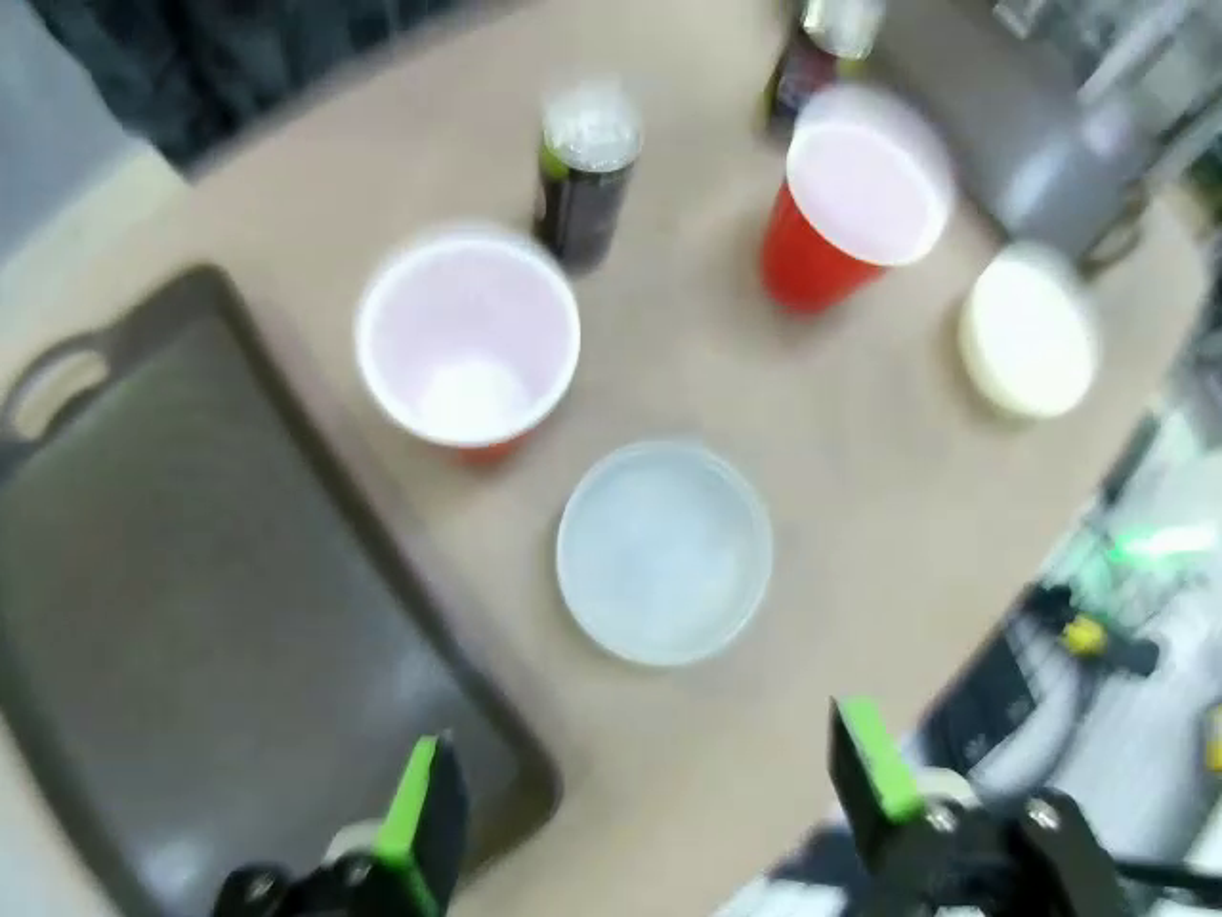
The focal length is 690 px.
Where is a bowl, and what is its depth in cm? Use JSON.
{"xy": [667, 551], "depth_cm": 39.4}
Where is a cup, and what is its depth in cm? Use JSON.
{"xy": [468, 342], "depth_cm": 38.4}
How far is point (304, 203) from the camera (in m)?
0.404
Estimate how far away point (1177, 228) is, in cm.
56.8
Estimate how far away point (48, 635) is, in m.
0.318
